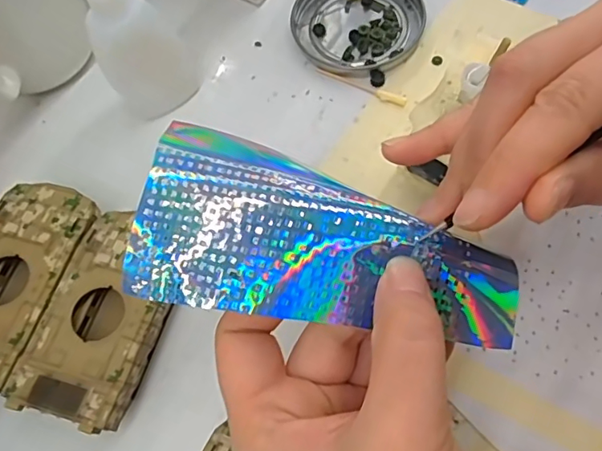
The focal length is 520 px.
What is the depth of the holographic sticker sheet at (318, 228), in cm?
17.7
